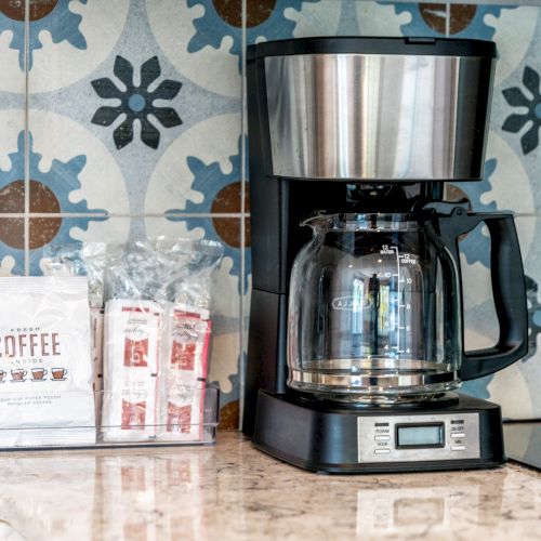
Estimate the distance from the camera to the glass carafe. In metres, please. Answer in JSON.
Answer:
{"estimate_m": 1.2}
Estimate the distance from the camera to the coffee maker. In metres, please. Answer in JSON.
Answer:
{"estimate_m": 1.2}
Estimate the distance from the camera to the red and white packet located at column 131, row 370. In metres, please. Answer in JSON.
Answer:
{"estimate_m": 1.3}
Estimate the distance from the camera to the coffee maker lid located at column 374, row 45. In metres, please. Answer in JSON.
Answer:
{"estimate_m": 1.2}
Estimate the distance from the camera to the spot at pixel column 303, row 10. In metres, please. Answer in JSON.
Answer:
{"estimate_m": 1.4}
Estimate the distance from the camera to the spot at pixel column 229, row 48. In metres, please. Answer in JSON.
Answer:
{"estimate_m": 1.4}
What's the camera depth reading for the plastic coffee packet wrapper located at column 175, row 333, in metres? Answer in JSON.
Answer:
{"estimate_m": 1.3}
